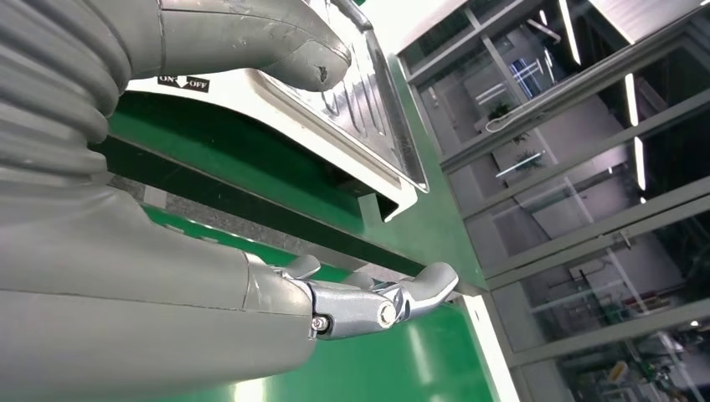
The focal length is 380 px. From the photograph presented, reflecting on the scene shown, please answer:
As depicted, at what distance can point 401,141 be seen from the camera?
1.312ft

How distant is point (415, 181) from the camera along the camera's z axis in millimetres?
375
